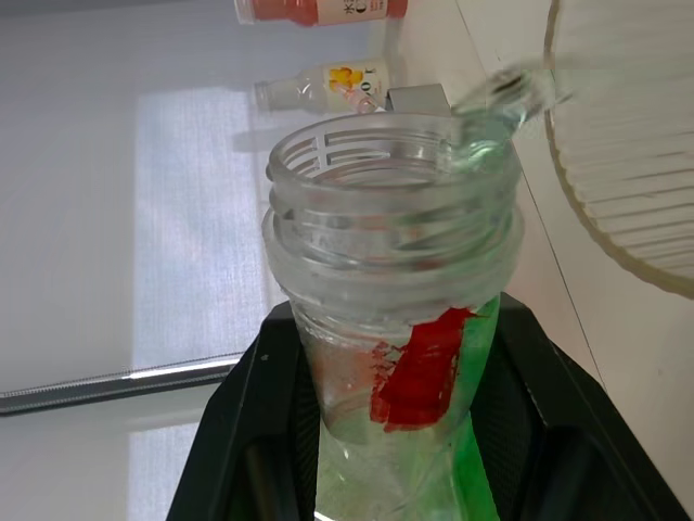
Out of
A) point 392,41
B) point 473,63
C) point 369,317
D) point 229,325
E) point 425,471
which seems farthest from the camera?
point 229,325

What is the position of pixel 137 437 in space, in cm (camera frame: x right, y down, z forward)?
(-34.8, 30.3, 71.8)

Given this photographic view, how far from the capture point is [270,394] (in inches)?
2.40

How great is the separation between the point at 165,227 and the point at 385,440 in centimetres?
84.0

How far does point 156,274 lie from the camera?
80.0 centimetres

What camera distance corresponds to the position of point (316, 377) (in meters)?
0.07

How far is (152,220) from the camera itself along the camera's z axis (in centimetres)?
82.9

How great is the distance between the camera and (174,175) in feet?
2.83

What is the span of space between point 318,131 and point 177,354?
772 millimetres

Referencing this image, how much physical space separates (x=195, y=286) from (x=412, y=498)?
77.2 centimetres

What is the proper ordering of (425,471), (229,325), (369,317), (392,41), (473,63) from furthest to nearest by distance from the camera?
(229,325) → (392,41) → (473,63) → (425,471) → (369,317)

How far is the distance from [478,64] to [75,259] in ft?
2.54

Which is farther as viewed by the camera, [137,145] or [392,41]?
[137,145]

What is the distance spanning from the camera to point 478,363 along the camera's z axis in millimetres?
66

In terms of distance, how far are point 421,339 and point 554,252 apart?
238 mm

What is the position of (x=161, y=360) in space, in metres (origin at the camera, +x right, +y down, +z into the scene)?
(-0.324, 0.182, 0.759)

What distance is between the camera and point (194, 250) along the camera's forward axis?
822 mm

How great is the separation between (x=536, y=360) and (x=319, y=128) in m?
0.05

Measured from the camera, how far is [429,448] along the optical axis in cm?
7.3

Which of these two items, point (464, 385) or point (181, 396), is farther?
point (181, 396)

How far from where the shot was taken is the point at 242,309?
79.8 centimetres

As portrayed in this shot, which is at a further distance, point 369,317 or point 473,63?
point 473,63

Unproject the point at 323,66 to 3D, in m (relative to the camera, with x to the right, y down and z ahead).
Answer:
(-0.025, -0.245, 0.546)
